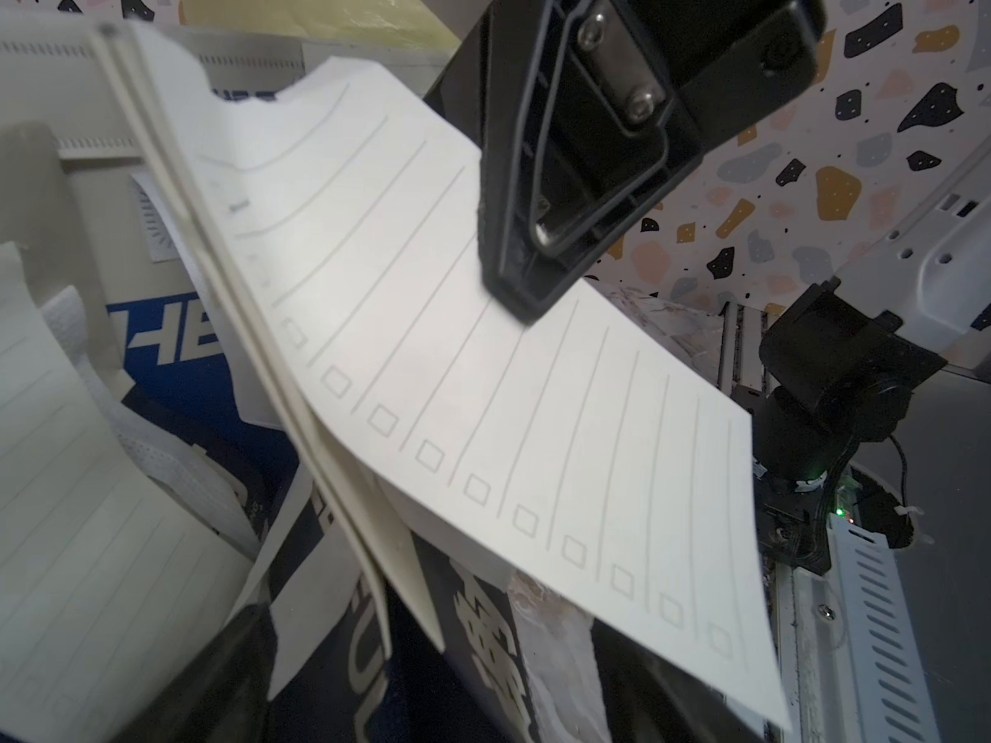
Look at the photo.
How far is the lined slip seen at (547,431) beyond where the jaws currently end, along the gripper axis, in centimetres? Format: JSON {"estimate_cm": 0.9}
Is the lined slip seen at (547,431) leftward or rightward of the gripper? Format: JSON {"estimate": "right"}
